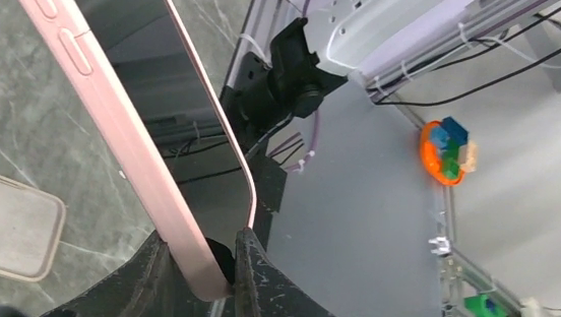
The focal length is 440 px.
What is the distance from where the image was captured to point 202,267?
0.122 metres

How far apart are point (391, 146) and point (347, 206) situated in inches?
8.94

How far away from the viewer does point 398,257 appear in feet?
2.358

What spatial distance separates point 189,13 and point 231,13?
0.087 meters

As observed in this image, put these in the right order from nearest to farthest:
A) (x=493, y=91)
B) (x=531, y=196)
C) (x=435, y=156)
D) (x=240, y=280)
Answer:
1. (x=240, y=280)
2. (x=435, y=156)
3. (x=493, y=91)
4. (x=531, y=196)

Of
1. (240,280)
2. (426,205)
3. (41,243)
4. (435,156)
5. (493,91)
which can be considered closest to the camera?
(240,280)

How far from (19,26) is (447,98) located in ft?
2.433

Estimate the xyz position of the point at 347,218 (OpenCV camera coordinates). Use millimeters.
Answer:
(96, 90, 657)

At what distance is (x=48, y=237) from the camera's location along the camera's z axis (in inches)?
13.51

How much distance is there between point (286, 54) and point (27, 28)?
0.875ft

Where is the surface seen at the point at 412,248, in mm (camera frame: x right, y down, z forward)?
(218, 152, 758)

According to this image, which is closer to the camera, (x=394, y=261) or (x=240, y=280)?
(x=240, y=280)

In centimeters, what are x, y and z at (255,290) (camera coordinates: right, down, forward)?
(-0.5, 2.7, 8.8)

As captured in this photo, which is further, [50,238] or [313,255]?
[313,255]

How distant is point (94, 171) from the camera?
1.312ft

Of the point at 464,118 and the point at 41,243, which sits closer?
the point at 41,243

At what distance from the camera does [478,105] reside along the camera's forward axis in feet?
3.525

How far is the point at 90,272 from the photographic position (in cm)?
36.0

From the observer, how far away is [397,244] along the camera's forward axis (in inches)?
28.75

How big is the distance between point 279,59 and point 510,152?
0.924 meters

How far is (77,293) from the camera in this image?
34.6 cm

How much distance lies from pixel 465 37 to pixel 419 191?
279 millimetres

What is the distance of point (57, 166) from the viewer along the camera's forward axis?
376mm
